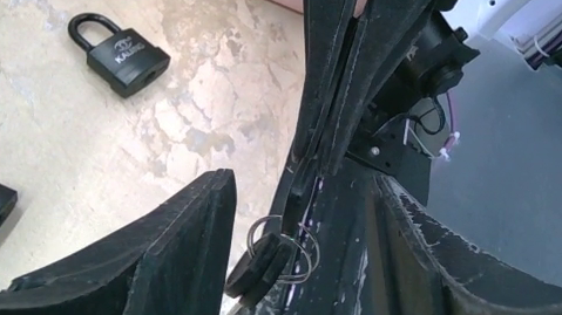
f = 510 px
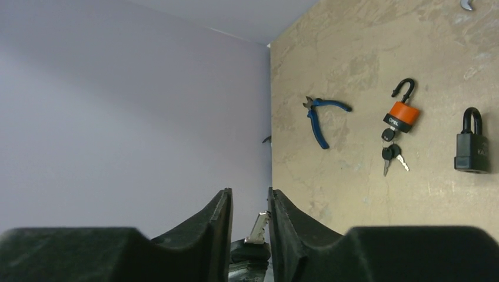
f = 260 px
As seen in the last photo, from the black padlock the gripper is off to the left.
